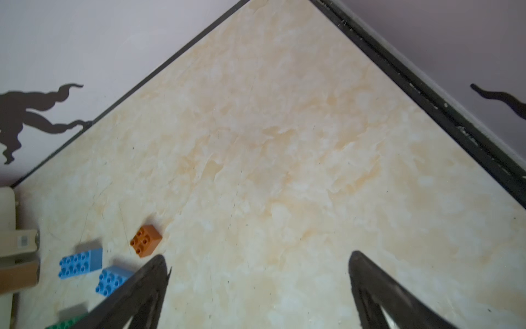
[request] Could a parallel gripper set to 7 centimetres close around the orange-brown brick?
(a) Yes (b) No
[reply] (a)
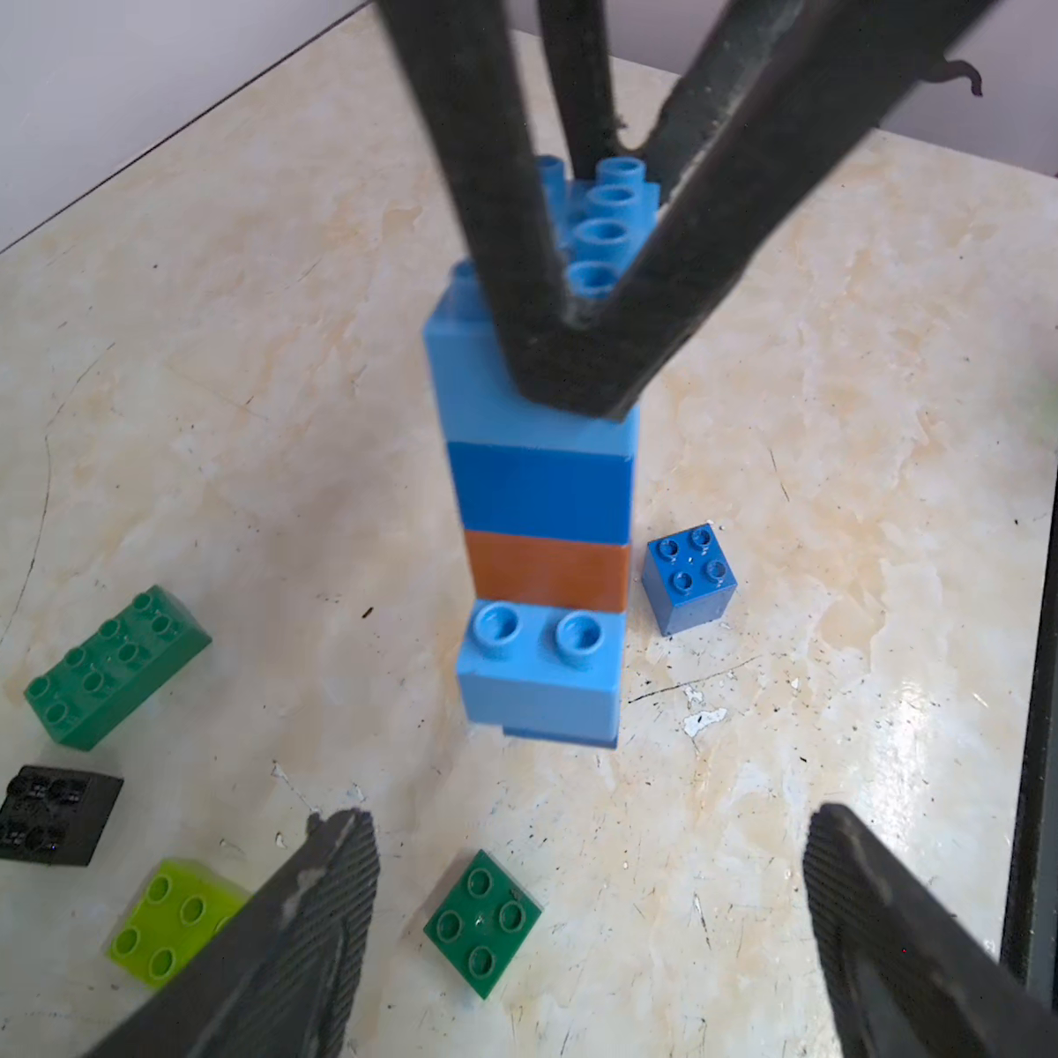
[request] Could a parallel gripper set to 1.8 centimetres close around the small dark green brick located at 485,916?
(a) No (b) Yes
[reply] (a)
